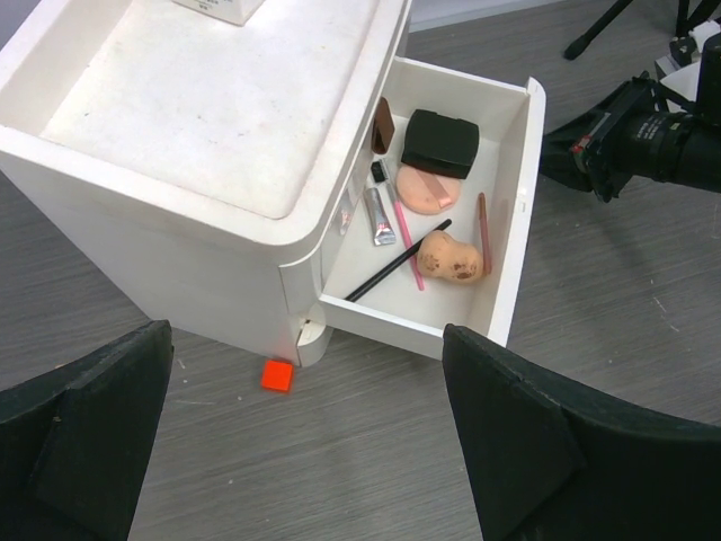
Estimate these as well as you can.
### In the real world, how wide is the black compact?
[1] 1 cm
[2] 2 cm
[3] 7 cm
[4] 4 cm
3

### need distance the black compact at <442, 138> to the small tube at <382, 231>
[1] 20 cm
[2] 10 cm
2

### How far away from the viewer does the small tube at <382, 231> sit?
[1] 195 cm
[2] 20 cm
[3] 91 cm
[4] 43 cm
4

